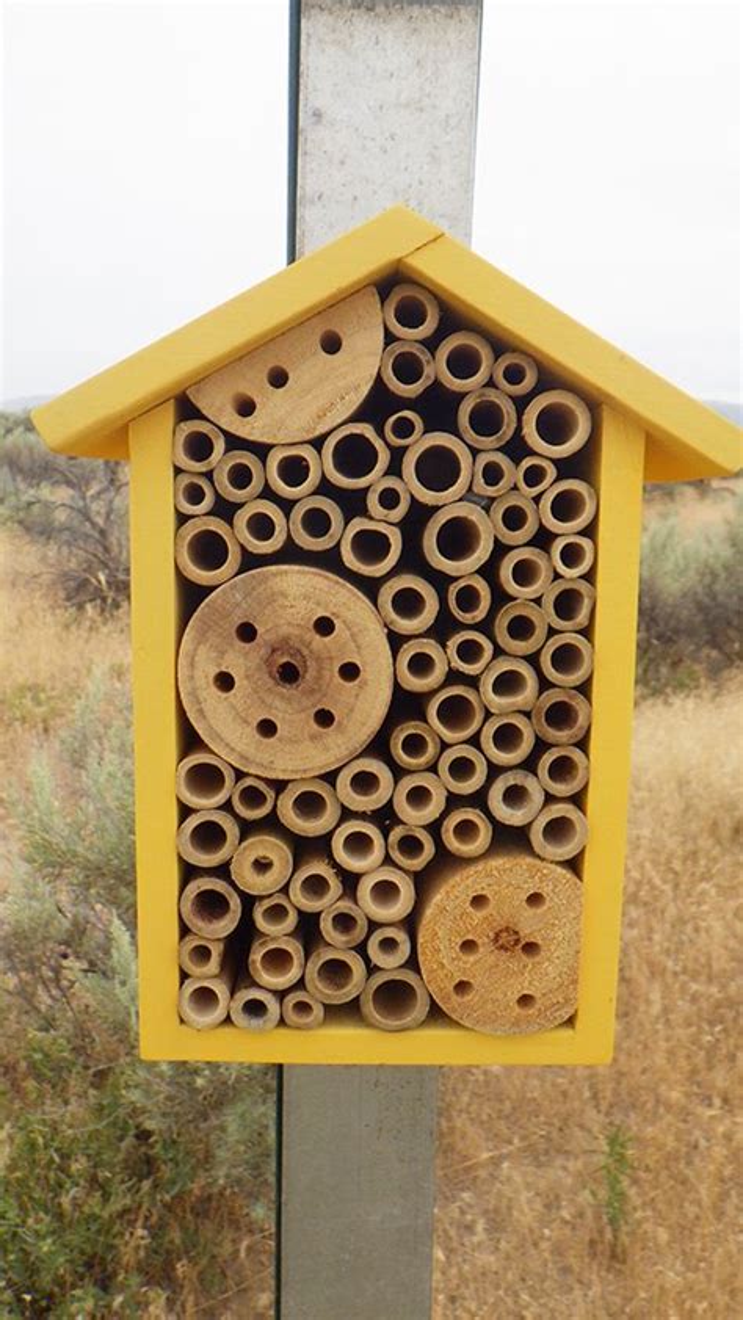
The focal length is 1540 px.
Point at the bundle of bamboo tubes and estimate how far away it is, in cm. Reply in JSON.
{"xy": [386, 673], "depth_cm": 49.5}
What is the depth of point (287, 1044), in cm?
51.3
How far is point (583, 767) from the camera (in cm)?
50.7
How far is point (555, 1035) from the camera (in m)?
0.522
